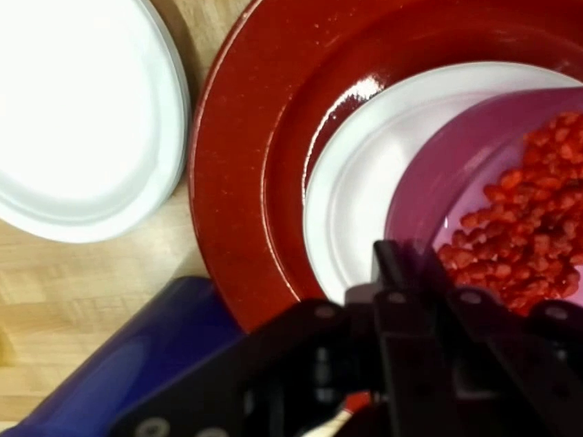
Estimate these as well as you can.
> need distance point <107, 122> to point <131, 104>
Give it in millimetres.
18 millimetres
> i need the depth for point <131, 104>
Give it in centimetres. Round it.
25 centimetres
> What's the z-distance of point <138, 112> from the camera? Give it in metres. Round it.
0.25 metres
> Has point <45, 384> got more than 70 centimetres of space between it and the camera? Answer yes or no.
no
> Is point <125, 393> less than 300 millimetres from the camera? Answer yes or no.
yes
